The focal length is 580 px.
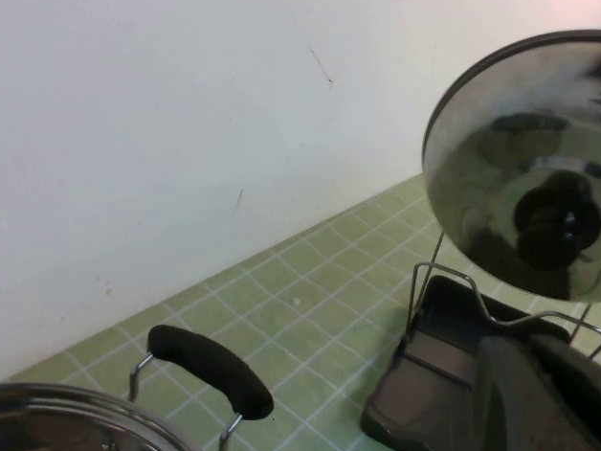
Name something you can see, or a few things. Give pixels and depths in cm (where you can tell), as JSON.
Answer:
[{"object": "lid", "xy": [489, 186]}, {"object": "rack", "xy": [422, 379], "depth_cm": 52.5}]

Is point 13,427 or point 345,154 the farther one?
point 345,154

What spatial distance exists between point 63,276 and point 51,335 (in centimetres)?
6.0

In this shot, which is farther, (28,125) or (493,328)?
(493,328)

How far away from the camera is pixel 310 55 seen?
0.53 metres

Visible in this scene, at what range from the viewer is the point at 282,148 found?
0.57 metres

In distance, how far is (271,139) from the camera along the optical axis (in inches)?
21.74

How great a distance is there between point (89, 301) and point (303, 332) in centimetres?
19.7

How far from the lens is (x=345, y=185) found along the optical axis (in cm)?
70.8

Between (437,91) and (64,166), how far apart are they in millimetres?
512

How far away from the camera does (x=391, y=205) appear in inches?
30.72

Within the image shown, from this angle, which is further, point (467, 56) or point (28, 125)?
point (467, 56)

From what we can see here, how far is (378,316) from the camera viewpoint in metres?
0.59

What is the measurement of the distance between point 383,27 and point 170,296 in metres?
0.35

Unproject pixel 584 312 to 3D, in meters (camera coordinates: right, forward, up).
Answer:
(0.315, 0.649, -0.097)

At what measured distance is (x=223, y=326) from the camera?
0.55m

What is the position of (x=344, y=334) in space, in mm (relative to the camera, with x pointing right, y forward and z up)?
(42, 558, -106)

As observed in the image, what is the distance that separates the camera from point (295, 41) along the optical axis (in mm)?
510
